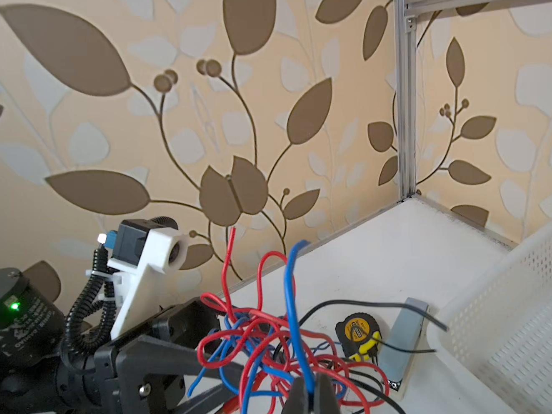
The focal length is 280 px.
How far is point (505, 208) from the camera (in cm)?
58.9
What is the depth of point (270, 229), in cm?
70.8
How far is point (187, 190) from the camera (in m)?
0.579
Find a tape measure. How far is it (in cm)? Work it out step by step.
Pixel: (357, 330)
Opposite edges: (340, 344), (379, 331)
Apparent size = √((379 - 340)² + (344 - 331)²) = 41 px
Real size ≈ 6.5 cm
Depth = focal length × real size / apparent size = 280 × 6.5 / 41 = 44.4 cm
